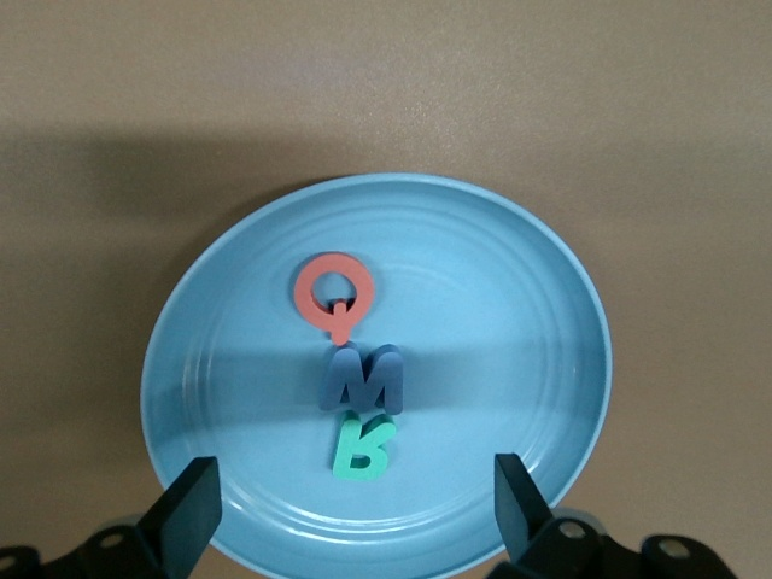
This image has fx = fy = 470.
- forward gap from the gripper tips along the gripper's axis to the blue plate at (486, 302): 49 millimeters
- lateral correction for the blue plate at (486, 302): Right
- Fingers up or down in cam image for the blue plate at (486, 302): Up
